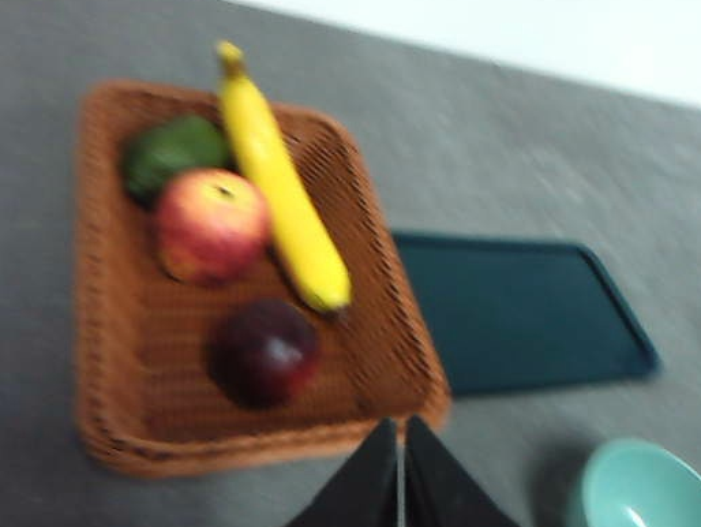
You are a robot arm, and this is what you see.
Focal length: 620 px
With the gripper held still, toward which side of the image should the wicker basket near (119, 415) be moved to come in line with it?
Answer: right
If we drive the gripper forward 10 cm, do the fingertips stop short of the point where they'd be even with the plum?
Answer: yep
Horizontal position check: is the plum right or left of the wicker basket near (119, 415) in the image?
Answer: right
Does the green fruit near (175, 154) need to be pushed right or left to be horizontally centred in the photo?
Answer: right
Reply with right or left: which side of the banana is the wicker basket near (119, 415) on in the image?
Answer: left
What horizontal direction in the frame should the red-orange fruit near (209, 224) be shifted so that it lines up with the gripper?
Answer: right
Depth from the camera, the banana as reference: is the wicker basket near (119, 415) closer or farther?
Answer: closer
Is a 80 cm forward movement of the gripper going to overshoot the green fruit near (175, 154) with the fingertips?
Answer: yep
